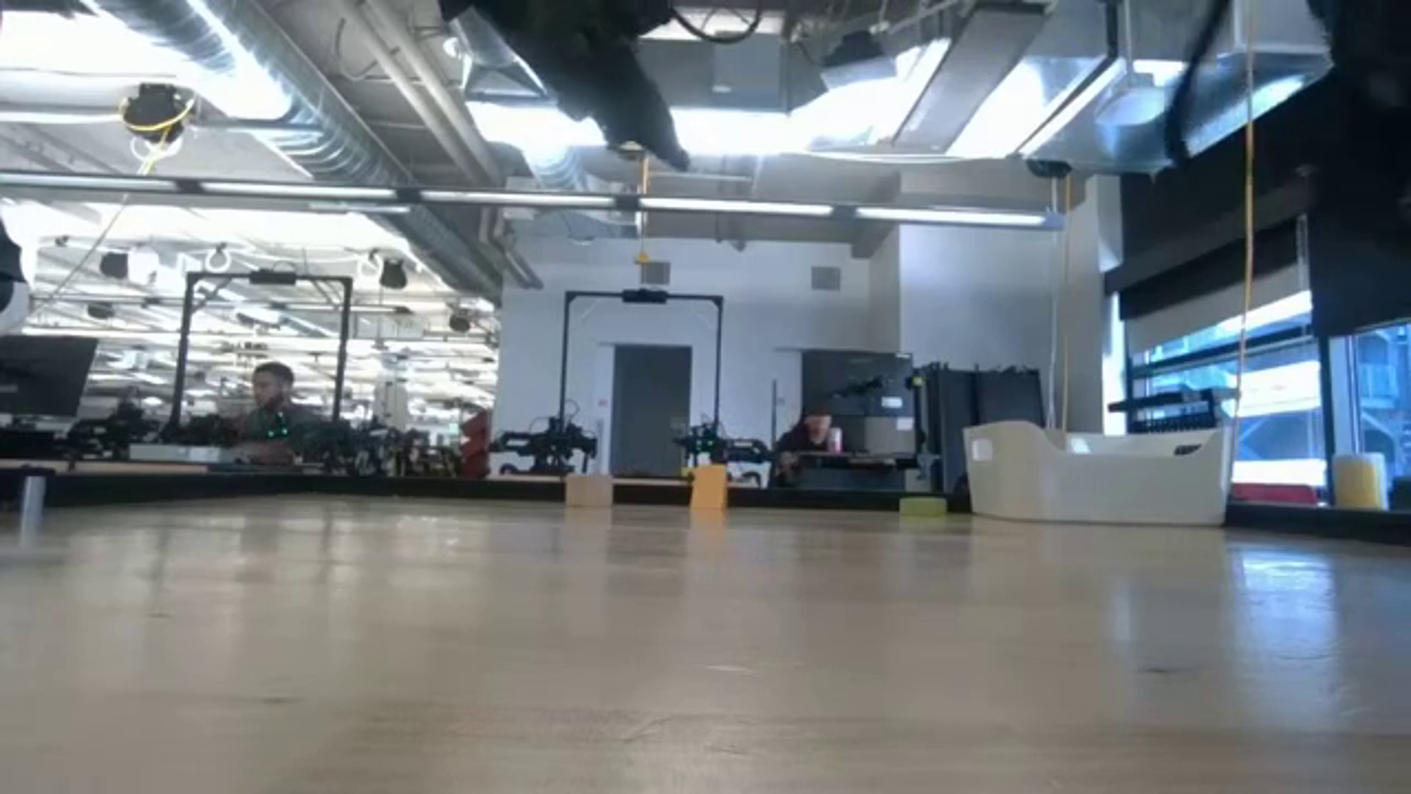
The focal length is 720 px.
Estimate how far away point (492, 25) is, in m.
0.527
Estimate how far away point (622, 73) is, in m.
0.489
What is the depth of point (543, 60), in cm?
44.0
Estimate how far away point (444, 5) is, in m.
0.523
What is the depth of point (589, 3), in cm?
43.3
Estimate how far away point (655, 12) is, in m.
0.528
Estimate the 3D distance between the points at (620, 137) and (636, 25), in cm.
8.0
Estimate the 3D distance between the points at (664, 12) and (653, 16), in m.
0.009
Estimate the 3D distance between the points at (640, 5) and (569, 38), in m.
0.101
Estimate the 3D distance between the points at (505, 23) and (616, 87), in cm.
9.9
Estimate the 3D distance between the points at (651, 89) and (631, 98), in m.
0.060
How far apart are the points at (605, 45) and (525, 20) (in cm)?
7.6
